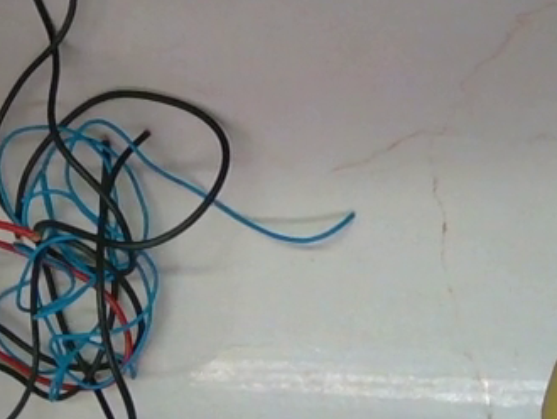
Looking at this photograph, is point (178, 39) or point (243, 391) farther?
point (243, 391)

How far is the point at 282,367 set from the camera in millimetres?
279

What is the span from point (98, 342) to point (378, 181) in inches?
5.73

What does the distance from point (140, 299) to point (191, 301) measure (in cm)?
2.6

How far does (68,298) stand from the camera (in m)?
0.29

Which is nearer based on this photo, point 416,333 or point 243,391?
point 416,333

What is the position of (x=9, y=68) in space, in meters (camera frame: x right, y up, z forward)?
(-0.124, 0.065, 0.291)

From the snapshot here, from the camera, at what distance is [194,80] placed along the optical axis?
26.4cm

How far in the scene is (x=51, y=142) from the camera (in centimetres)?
29.3

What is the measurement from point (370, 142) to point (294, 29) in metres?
0.05

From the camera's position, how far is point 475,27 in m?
0.23

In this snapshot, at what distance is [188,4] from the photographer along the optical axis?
10.12 inches

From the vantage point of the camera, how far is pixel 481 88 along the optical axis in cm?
23.1

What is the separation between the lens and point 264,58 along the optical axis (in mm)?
253

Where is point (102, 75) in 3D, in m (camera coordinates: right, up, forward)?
(-0.076, 0.058, 0.276)

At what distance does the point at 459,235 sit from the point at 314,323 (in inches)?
2.62
